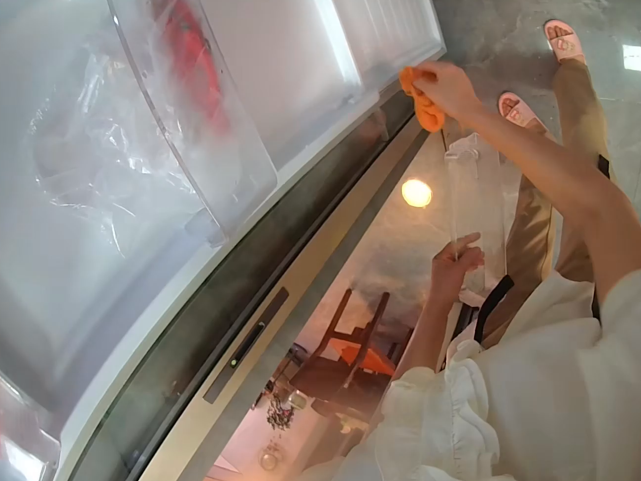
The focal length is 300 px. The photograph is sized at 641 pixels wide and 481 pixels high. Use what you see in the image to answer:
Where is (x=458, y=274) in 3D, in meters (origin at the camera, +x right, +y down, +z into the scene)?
(0.226, 0.058, 0.459)

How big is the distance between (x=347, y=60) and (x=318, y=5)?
102mm

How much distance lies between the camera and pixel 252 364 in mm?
434

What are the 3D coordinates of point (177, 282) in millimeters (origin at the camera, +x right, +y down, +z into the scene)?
(-112, 33, 215)

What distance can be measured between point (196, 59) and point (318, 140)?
7.19 inches

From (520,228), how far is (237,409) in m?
0.715

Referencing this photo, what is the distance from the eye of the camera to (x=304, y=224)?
54.4cm

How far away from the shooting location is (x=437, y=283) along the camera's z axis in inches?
18.39

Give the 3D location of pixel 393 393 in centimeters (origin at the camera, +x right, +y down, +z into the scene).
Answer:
(5.8, 13.2, 22.9)

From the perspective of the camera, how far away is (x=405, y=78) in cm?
42.7

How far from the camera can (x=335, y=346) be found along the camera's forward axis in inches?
102.48

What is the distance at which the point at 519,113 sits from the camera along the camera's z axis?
777 millimetres

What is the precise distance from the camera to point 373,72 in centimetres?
44.7

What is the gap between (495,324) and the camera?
45.6cm

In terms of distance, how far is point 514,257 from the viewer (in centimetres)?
56.2
